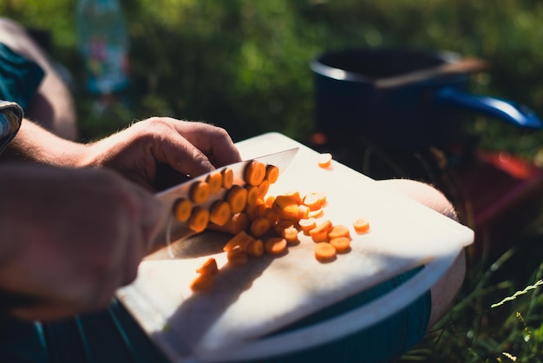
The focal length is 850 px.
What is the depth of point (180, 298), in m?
0.643
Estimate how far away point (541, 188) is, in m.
1.150
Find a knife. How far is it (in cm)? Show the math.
Pixel: (185, 188)
Endpoints: (148, 254), (297, 148)
Size in pixels = sqrt((297 - 148)^2 + (254 - 148)^2) = 183 px
True size: about 14.0 cm
Depth = focal length * true size / size in pixels = 850 * 14.0 / 183 = 65.0 cm
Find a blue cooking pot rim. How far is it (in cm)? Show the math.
Pixel: (367, 79)
Endpoints: (311, 69), (457, 53)
Size in pixels = sqrt((457 - 311)^2 + (69 - 53)^2) = 147 px
True size: about 19.3 cm
Depth = focal length * true size / size in pixels = 850 * 19.3 / 147 = 111.6 cm
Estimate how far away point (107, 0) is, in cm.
141.1
